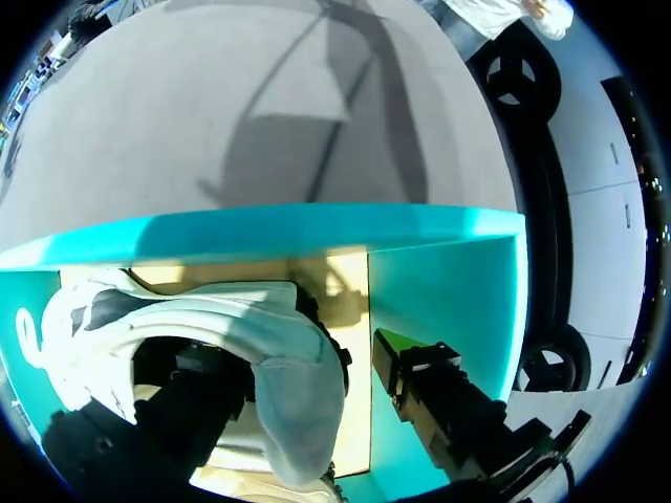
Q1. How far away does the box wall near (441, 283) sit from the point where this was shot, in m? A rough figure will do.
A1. Approx. 0.09 m

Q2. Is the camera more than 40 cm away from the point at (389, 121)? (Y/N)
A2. N

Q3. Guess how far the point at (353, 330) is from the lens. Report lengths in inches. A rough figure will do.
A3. Approx. 7 in

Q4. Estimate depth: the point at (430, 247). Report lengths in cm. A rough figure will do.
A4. Approx. 10 cm

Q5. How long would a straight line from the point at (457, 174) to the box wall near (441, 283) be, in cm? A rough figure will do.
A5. Approx. 19 cm

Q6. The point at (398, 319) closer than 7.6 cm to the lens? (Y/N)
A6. N

